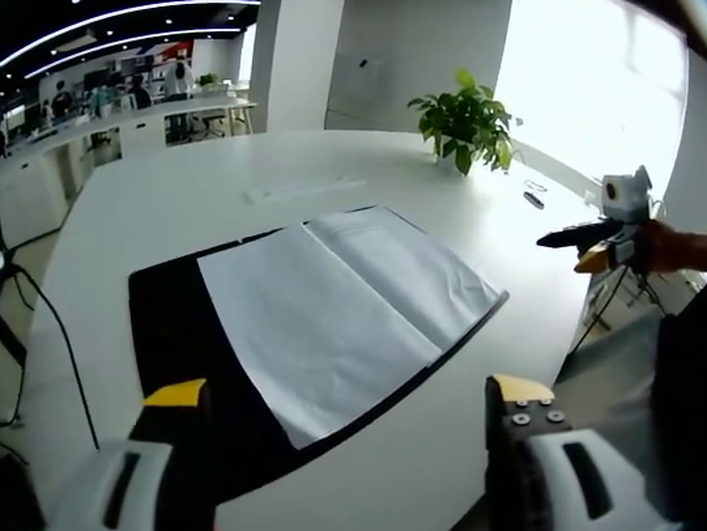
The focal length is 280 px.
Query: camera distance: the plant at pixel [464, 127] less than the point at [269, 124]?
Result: Yes
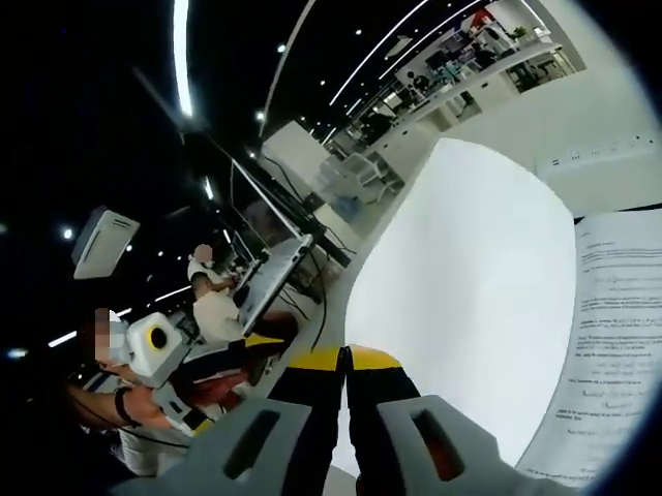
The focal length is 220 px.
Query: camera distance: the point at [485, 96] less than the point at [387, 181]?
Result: Yes
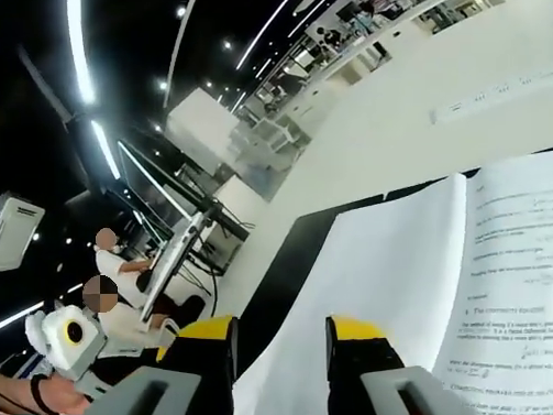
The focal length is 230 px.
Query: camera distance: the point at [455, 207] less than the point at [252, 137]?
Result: Yes
